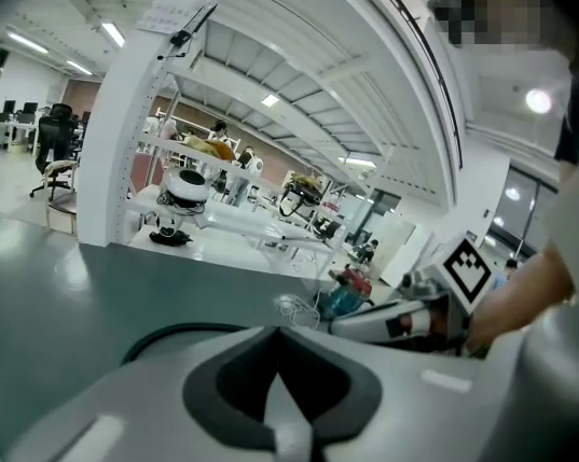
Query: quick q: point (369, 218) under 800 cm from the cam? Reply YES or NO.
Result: YES.
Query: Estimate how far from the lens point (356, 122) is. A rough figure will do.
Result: 124 cm.
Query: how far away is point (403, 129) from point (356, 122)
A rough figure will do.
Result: 195 cm.
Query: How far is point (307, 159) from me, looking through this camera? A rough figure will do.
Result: 181 cm.
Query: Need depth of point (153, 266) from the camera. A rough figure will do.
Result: 80 cm.
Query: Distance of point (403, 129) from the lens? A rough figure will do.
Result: 230 cm.
